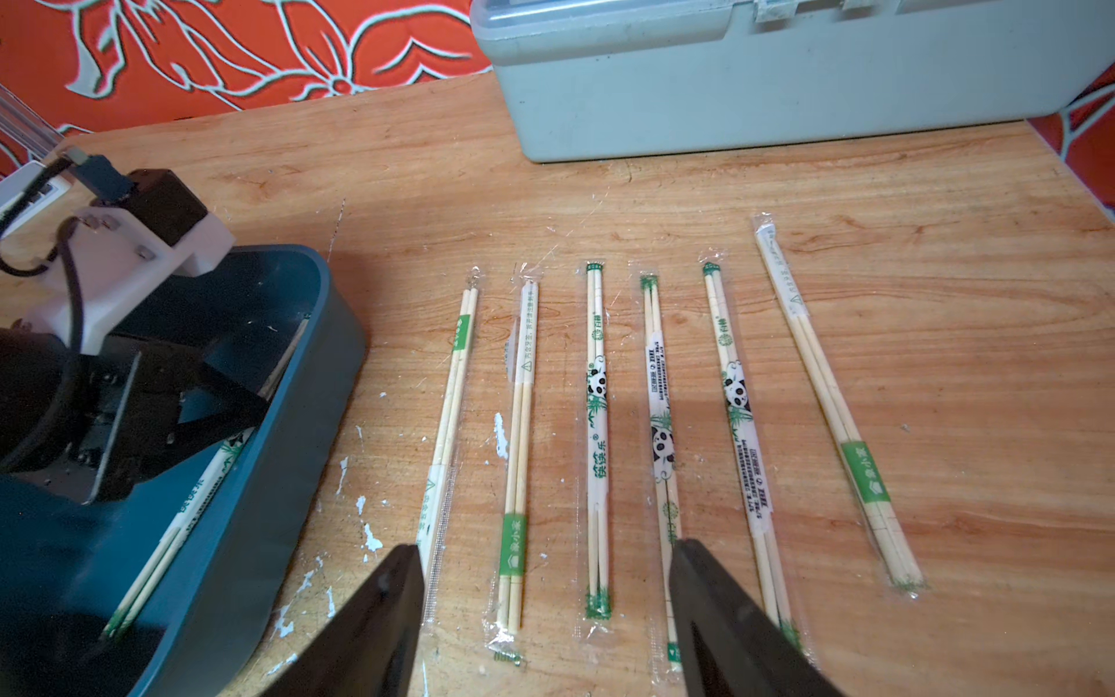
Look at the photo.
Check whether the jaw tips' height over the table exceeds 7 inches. No
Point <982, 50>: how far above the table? 2.5 inches
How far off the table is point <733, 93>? 2.1 inches
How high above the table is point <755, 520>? 0.0 inches
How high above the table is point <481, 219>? 0.0 inches
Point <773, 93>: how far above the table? 2.0 inches
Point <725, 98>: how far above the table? 2.0 inches
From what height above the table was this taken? 8.9 inches
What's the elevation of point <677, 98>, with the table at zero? 2.2 inches
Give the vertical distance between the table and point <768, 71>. 2.6 inches
